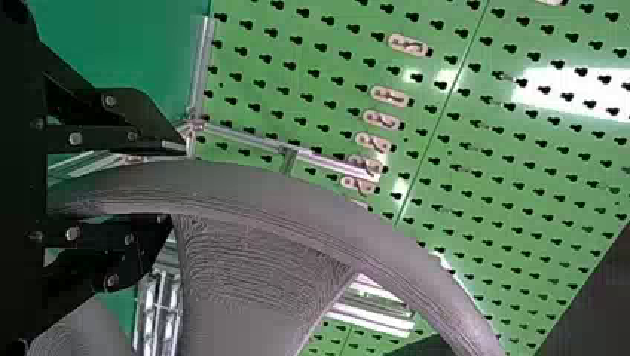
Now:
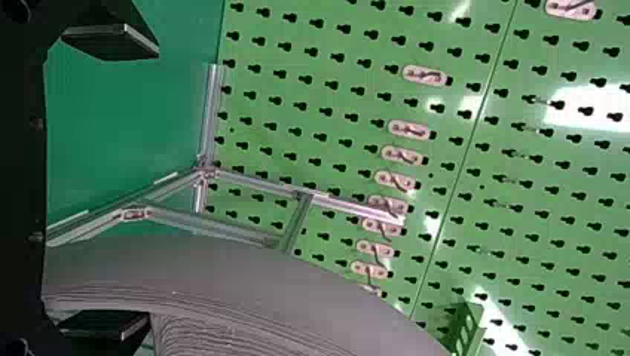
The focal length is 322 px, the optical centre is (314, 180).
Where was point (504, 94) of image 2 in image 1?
[477, 68]
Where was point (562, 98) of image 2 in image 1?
[526, 76]
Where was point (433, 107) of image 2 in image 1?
[412, 76]
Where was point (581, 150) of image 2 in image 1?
[536, 125]
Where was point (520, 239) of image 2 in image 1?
[477, 201]
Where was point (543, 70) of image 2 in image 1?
[512, 49]
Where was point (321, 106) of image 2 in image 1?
[309, 67]
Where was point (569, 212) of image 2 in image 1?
[520, 179]
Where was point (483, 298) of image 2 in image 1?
[441, 251]
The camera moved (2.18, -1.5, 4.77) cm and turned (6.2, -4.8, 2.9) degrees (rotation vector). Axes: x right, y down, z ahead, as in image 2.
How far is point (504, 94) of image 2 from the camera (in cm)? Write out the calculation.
Same point in image 1: (477, 68)
Lens distortion: small
Corrected for the turn = (477, 68) rotated by (-6.2, 4.8, -2.9) degrees = (501, 93)
Shift in x = 501 - 504 = -3 px, too small to triangulate
Depth by eye ≈ 57.2 cm
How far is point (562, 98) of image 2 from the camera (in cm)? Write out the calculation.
Same point in image 1: (526, 76)
Lens distortion: small
Corrected for the turn = (526, 76) rotated by (-6.2, 4.8, -2.9) degrees = (554, 97)
Shift in x = 554 - 562 = -8 px, too small to triangulate
Depth by eye ≈ 55.8 cm
